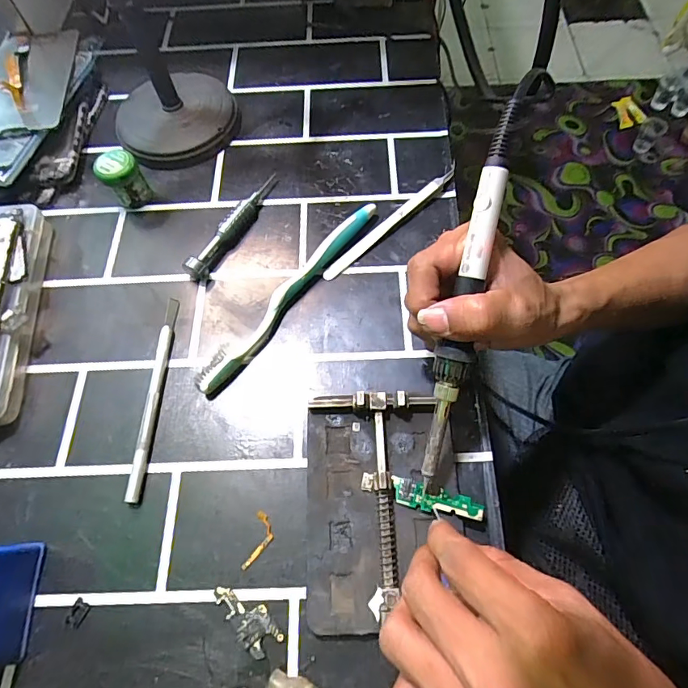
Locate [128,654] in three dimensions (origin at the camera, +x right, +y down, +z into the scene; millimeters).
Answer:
(-115, 166, 252)

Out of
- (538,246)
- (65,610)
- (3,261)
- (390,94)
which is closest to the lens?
(65,610)

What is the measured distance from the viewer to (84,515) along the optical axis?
0.283 metres

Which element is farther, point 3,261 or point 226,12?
point 226,12

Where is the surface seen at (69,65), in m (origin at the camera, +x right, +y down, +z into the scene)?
(-0.248, -0.252, 0.411)

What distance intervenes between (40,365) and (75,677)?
0.192 meters

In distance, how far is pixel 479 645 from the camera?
17.7 cm

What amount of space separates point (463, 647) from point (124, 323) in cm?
29.2

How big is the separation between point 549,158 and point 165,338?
1.422 meters

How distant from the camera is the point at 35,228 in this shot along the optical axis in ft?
1.143

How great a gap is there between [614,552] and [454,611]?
248 mm

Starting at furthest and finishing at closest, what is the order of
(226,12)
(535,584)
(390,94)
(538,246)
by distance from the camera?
(538,246) > (226,12) > (390,94) > (535,584)

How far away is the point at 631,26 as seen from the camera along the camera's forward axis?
66.28 inches

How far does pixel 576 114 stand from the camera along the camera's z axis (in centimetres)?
144.6

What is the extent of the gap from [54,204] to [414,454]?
0.356 metres

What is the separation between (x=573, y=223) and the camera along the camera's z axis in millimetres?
1303

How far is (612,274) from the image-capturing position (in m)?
0.317

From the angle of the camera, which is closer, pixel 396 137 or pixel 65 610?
pixel 65 610

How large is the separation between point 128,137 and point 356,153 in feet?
0.646

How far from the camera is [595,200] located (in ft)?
4.373

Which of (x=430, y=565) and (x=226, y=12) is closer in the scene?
(x=430, y=565)

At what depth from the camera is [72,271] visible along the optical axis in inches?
14.10

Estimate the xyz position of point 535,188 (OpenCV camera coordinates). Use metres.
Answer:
(0.573, -0.465, 1.335)
